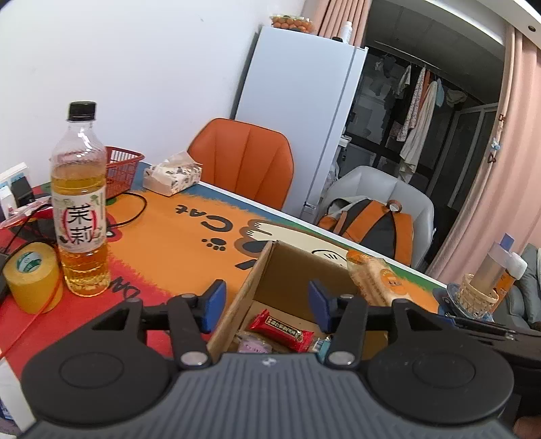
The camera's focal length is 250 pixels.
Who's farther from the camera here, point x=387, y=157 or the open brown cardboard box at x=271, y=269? point x=387, y=157
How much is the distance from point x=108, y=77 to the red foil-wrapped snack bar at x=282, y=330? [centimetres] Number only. 71.4
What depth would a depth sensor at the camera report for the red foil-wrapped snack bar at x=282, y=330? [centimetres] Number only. 27.4
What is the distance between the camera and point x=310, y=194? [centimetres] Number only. 122.0
